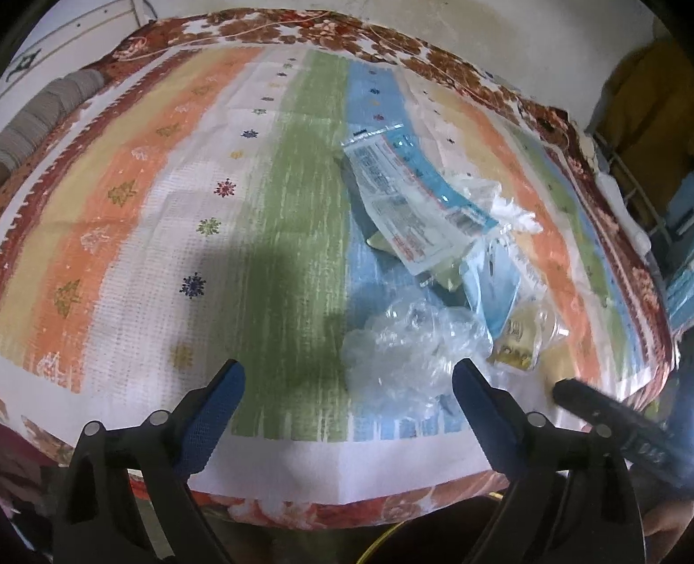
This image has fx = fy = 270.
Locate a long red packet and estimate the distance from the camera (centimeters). I can't tell, because I don't see any long red packet.
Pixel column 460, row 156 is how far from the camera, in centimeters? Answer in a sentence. The depth at pixel column 460, row 156 is 41.4 centimetres.
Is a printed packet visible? yes
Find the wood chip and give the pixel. I can't find the wood chip in this picture.
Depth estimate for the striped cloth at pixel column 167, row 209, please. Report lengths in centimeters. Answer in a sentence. In camera coordinates, the striped cloth at pixel column 167, row 209 has a depth of 22.7 centimetres.
